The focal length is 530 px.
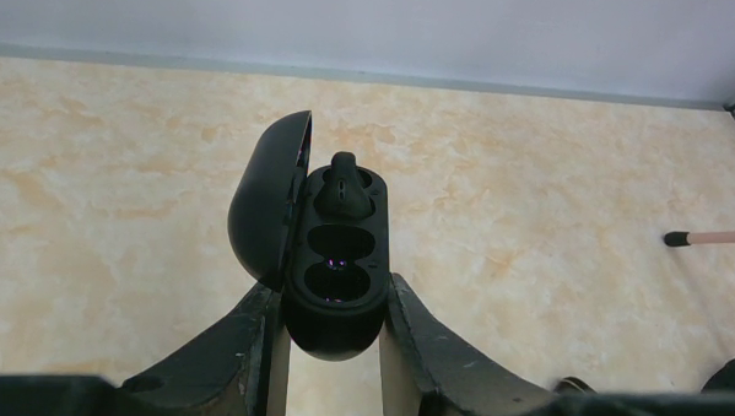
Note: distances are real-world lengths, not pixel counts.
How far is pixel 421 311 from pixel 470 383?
37mm

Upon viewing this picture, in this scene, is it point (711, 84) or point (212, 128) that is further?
point (711, 84)

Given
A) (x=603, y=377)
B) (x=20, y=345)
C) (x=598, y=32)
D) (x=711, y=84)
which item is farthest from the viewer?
(x=711, y=84)

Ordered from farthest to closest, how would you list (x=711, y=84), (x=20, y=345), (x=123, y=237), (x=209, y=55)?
(x=711, y=84)
(x=209, y=55)
(x=123, y=237)
(x=20, y=345)

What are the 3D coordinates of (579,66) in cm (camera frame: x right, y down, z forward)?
(30.3, -20.3, 78.4)

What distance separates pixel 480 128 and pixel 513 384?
64.0 centimetres

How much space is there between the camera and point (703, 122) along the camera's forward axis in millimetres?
869

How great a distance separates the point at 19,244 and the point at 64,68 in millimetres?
207

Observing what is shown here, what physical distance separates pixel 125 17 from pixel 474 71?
1.470ft

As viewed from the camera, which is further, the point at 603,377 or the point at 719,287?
the point at 719,287

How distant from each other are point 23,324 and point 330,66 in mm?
447

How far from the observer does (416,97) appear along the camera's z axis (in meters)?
0.682

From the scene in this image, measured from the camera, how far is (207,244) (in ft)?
1.591

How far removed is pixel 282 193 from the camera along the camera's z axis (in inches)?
4.59

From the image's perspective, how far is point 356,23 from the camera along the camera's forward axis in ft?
2.071

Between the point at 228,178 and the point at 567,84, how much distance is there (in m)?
0.540

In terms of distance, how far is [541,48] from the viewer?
73.7 centimetres

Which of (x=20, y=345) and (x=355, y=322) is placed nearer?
(x=355, y=322)

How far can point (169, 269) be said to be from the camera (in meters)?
0.461

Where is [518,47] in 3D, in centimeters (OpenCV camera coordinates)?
(20.0, -21.4, 72.3)

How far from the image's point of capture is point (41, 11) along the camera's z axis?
52.3 centimetres

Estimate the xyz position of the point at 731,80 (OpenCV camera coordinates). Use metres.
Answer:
(0.585, -0.205, 0.889)

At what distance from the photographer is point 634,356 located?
1.907ft
